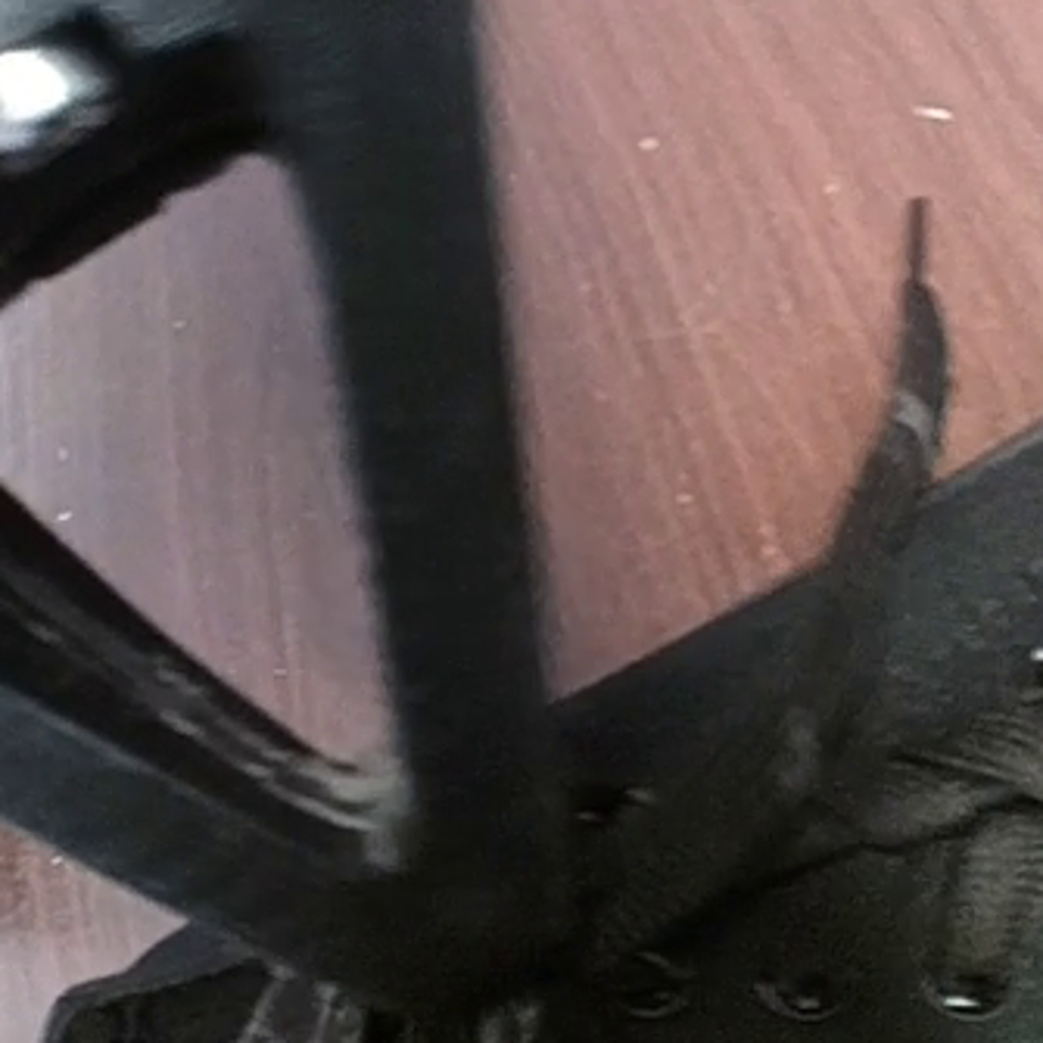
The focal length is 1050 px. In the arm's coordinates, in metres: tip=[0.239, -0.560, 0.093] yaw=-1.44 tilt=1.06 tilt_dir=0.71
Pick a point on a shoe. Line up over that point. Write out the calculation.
Shoe: at (1004, 835)
Going straight down, the gripper lands at: (768, 886)
Gap right in the picture ~ 0.049 m
Gap up in the picture ~ 0.008 m
Picture right, in the arm's axes = (cos(yaw), sin(yaw)) = (cos(-1.44), sin(-1.44)) = (0.130, -0.991)
Picture up, in the arm's axes = (-sin(yaw), cos(yaw)) = (0.991, 0.130)
Move = gap right * picture right + gap up * picture up = 0.049 * (0.130, -0.991) + 0.008 * (0.991, 0.130) = (0.014, -0.048) m
Goal = tip + move = (0.239, -0.560) + (0.014, -0.048) = (0.253, -0.608) m
Distance to move = sqrt(0.014**2 + (-0.048)**2) = 0.050 m
Lined up before the move (within 0.02 m)? 0.050 >= 0.02, so no
